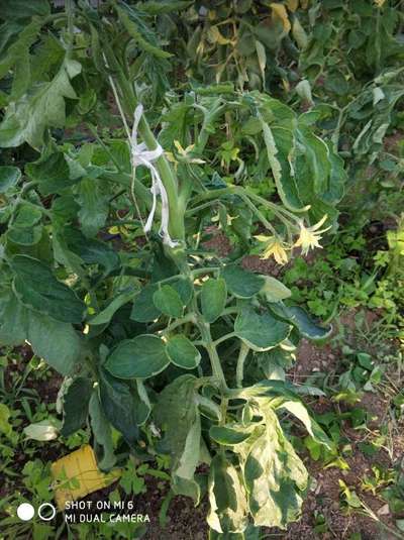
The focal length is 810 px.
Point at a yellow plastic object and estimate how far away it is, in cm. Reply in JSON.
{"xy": [79, 475], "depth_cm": 121.9}
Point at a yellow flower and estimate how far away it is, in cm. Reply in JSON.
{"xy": [310, 235], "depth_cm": 80.8}
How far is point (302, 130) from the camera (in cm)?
79.4
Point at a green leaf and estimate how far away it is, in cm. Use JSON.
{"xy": [181, 432], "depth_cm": 82.4}
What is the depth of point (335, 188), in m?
0.827
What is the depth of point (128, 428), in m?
0.842
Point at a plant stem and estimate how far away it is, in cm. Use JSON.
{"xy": [241, 364], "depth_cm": 84.9}
